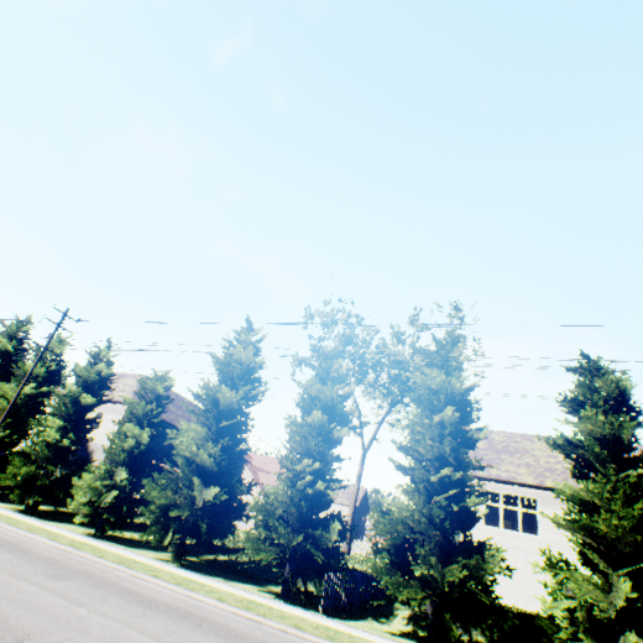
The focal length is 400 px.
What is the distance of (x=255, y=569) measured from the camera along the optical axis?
19.9 metres

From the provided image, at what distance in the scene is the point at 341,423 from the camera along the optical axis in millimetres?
18710

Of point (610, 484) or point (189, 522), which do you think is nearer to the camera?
point (610, 484)

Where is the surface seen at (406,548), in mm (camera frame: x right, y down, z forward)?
(3069, 8350, 14635)

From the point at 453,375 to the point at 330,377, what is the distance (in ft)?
18.5

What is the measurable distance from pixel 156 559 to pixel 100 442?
18467mm

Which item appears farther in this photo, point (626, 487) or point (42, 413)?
point (42, 413)

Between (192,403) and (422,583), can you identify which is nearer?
(422,583)

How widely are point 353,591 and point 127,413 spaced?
1507 centimetres

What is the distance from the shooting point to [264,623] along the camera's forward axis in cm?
1110

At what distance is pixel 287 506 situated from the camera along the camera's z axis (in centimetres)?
1615

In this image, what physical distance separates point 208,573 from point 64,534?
6.45 metres

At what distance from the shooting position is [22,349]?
31.4 m

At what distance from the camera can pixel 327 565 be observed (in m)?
15.7

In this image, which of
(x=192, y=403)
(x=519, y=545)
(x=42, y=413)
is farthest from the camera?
(x=192, y=403)

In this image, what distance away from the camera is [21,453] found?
22.9m

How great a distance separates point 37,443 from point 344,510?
64.5 m

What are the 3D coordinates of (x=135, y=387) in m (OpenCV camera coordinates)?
(-17.31, 6.28, 36.37)

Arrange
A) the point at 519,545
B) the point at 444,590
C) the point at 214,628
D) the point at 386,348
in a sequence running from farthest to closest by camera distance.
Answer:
the point at 386,348, the point at 519,545, the point at 444,590, the point at 214,628

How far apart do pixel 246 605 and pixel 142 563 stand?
5.23 meters

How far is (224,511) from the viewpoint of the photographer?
61.2 ft

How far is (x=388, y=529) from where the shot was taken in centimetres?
1439

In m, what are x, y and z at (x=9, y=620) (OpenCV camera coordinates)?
(-5.48, 5.26, 6.86)
